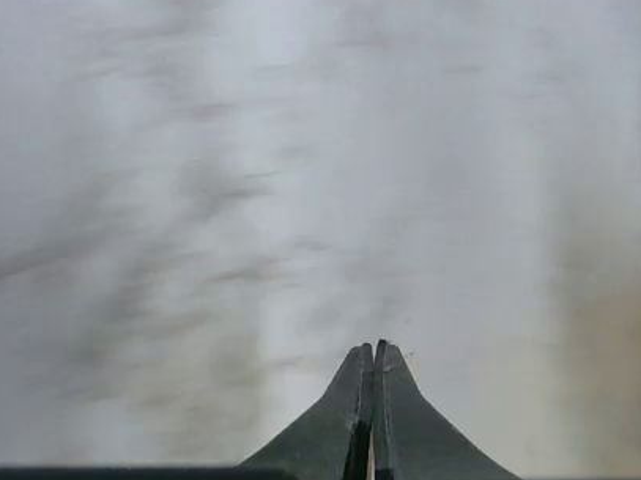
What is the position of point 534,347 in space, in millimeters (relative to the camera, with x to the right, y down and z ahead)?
(119, 59, 332)

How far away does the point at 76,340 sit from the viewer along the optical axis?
182 mm

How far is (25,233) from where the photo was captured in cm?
17.9

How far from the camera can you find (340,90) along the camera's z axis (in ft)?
0.878

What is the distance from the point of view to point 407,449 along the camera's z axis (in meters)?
0.081

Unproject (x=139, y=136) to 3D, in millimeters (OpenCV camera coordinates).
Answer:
(-57, -33, 206)

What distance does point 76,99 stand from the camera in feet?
0.641

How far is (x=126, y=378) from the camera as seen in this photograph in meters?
0.189

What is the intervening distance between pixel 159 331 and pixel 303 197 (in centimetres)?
7.8

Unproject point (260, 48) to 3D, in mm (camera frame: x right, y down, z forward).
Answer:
(-22, -73, 244)

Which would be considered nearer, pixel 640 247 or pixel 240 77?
pixel 240 77

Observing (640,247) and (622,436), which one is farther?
(640,247)

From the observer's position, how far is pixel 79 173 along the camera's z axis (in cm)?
19.2

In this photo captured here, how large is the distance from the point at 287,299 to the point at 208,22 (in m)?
0.103

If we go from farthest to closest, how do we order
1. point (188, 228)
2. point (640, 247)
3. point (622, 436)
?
point (640, 247) → point (622, 436) → point (188, 228)

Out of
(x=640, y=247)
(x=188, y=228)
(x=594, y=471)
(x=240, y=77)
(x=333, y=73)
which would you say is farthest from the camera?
(x=640, y=247)

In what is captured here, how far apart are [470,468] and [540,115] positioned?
34.0 centimetres

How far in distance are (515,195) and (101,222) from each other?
9.10 inches

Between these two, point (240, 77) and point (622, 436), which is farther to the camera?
point (622, 436)

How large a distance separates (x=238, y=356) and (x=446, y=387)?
0.112 m

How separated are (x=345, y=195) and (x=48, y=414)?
138mm

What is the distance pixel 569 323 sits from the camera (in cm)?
35.9

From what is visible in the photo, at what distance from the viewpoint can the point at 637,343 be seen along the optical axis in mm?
415
